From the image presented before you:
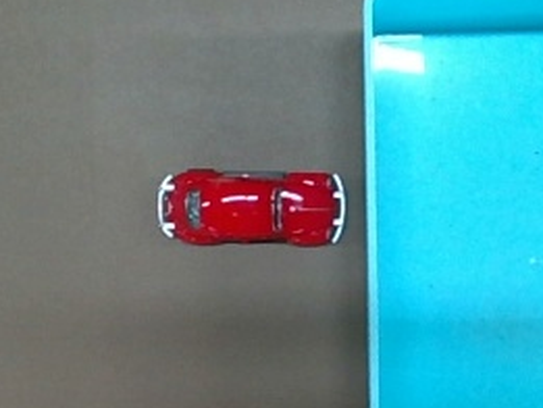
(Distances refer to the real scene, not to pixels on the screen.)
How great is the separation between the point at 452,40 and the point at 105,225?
0.824 ft

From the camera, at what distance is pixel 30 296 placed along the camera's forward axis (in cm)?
53.2

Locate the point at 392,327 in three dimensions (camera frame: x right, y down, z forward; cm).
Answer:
(8.1, 8.3, 53.2)

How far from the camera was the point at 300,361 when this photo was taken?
532mm

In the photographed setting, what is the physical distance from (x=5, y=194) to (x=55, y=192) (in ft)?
0.106

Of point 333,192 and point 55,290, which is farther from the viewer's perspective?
point 55,290

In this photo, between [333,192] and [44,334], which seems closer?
[333,192]

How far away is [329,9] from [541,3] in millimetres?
130

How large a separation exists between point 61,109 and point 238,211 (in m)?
0.138

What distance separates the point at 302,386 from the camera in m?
0.532

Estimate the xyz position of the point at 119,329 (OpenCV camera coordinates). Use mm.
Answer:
(-101, 84, 533)

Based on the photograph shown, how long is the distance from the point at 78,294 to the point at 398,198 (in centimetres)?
22.0

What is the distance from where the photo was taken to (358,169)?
1.733ft

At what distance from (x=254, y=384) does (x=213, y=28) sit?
23.1 centimetres

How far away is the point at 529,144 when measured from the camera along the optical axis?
526mm

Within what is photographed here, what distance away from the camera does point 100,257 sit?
20.92 inches

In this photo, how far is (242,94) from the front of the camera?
20.78 inches

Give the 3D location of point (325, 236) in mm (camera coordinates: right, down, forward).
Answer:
(33, 21, 495)

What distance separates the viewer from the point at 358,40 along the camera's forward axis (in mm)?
525

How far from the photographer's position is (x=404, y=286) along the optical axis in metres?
0.531
